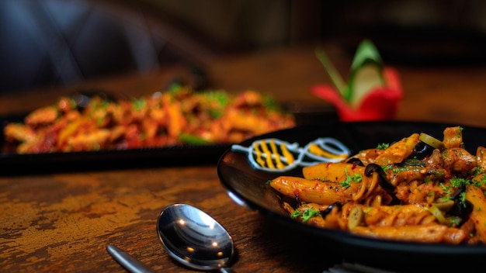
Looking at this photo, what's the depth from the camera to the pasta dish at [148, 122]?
685 mm
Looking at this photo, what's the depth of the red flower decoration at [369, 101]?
699 mm
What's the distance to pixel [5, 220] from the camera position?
550 mm
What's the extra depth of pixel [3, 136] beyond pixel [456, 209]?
223 mm
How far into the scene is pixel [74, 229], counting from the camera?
535 mm
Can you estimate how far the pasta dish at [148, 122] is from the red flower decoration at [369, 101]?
205 mm
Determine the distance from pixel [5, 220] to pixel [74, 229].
55 mm
